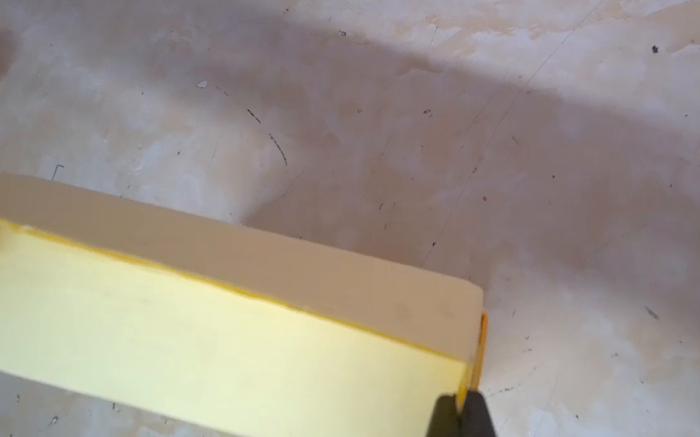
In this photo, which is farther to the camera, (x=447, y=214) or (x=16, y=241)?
(x=447, y=214)

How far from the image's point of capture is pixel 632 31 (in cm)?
20.0

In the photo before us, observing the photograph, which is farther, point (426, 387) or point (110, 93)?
point (110, 93)

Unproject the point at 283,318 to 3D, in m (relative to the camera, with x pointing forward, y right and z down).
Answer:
(0.132, -0.017, 0.026)

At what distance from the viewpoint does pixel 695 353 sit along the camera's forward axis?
16.9 cm

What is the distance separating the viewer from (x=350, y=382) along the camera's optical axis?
127 mm

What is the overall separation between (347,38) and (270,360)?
0.199m

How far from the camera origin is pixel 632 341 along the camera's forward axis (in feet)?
0.591

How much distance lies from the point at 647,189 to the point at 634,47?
0.240ft

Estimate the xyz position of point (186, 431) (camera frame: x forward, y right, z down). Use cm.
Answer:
(26.7, -8.2, 10.4)

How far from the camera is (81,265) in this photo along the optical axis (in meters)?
0.148

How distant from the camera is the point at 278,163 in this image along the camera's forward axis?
276mm

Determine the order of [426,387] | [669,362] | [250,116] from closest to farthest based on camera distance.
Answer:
[426,387] < [669,362] < [250,116]

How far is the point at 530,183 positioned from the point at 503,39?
0.268ft

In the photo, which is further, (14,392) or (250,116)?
(14,392)

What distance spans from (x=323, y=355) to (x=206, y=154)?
0.201 meters

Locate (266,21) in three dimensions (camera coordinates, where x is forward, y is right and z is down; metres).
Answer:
(0.300, -0.052, -0.124)

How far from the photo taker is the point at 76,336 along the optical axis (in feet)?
0.493

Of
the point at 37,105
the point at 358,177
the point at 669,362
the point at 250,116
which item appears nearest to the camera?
the point at 669,362

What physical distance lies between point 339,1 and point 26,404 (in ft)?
0.960

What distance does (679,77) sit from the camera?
187 millimetres

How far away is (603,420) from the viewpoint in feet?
0.594
